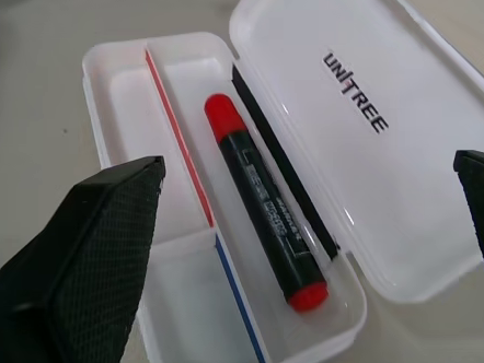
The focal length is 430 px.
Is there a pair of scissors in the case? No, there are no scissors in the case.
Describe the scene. An open white plastic case with divided compartments lies on a light surface, with a black marker with red ends resting in its long compartment. The lid reads UNITREE, and red, black and blue strips run along parts of the case. Dark gripper fingers show at the left and right edges.
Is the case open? Yes, the case is open.
